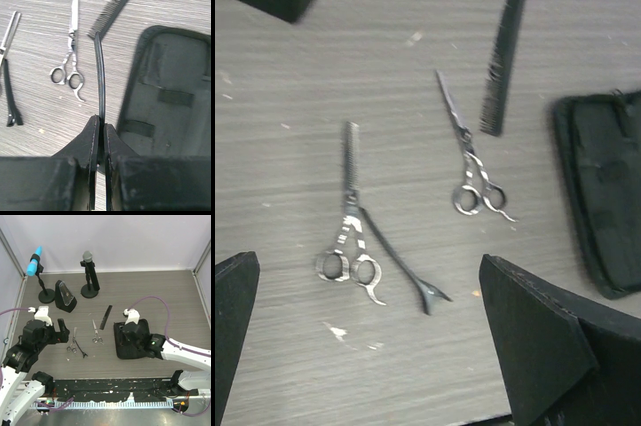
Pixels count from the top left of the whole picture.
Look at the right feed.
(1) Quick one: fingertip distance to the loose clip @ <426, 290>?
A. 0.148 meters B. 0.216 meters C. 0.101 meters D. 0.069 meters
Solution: B
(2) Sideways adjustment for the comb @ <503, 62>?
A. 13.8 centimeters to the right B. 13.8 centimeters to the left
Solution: A
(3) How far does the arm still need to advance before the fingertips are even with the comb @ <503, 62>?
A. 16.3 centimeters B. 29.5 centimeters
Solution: B
